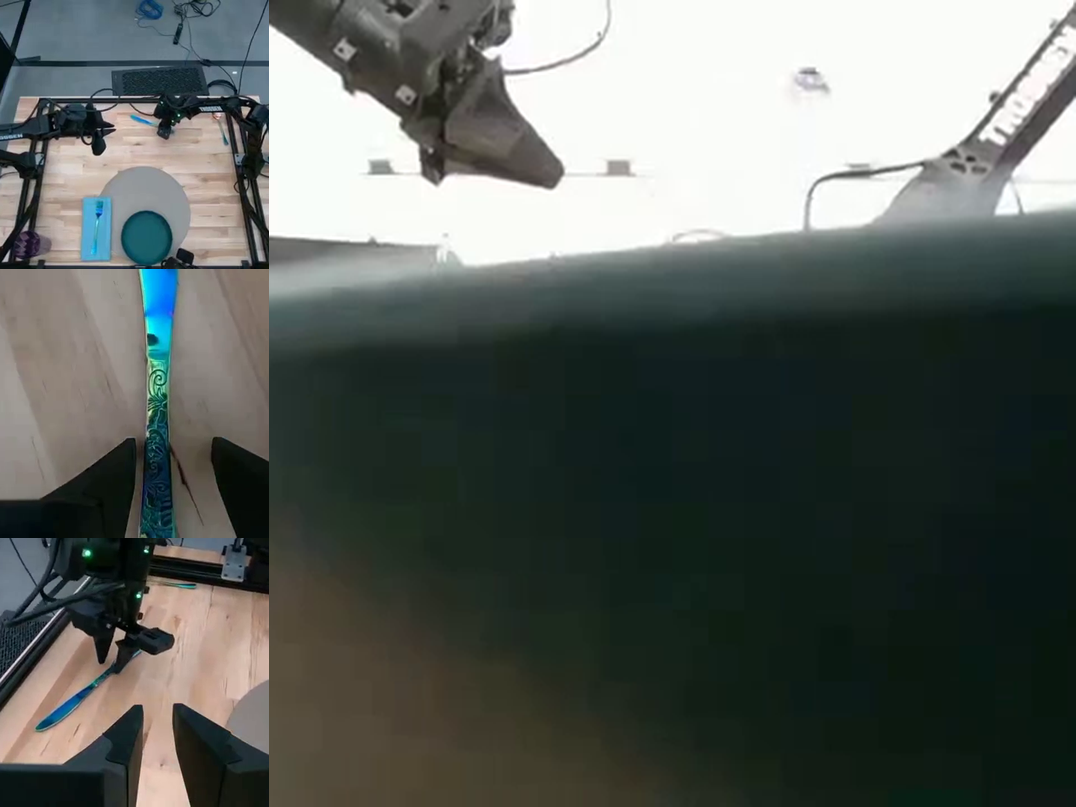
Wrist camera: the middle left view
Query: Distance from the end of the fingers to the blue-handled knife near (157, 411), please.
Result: The distance from the fingertips to the blue-handled knife near (157, 411) is 19 mm.
